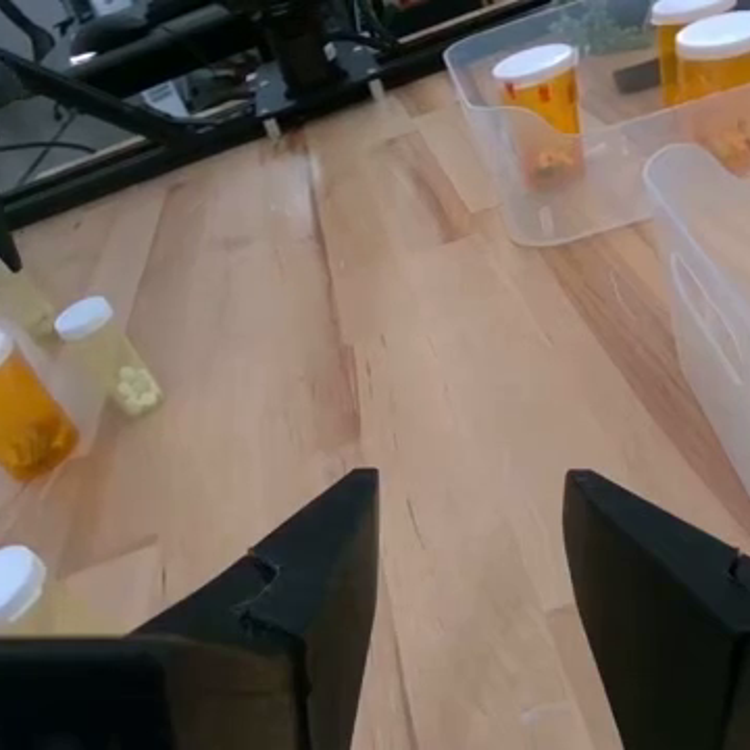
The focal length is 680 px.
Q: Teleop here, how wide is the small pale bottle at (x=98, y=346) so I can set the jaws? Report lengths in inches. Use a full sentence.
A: To fit around the small pale bottle at (x=98, y=346), the fingers should spread 1.0 in.
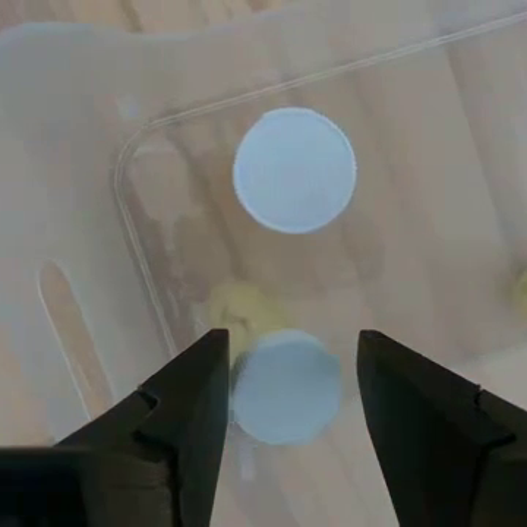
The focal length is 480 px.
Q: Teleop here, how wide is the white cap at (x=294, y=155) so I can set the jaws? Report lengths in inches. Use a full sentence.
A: To fit around the white cap at (x=294, y=155), the fingers should spread 1.0 in.
